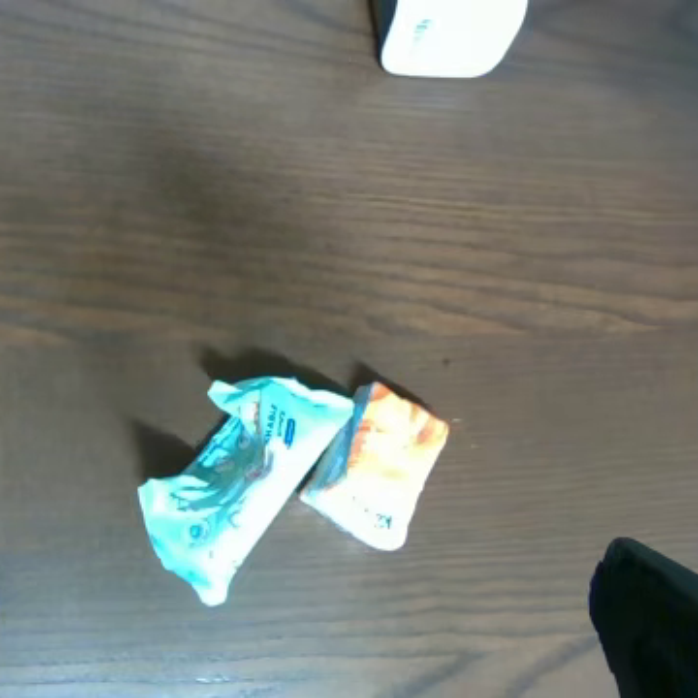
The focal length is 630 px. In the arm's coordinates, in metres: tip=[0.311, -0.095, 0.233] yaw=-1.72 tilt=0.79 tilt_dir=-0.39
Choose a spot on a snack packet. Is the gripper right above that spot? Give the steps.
Snack packet: at (210, 507)
Going straight down, the gripper lands at: (182, 553)
Gap right in the image ≈ 0.012 m
Gap up in the image ≈ 0.021 m
Image right, in the arm's axes = (cos(yaw), sin(yaw)) = (cos(-1.72), sin(-1.72)) = (-0.149, -0.989)
Image up, in the arm's axes = (-sin(yaw), cos(yaw)) = (0.989, -0.149)
Move = gap right × image right + gap up × image up = 0.012 × (-0.149, -0.989) + 0.021 × (0.989, -0.149) = (0.019, -0.015) m
Goal = tip + move = (0.311, -0.095) + (0.019, -0.015) = (0.330, -0.110) m
Distance to move = √(0.019² + (-0.015)²) = 0.024 m
Lined up (within 0.02 m)? 0.024 ≥ 0.02, so no
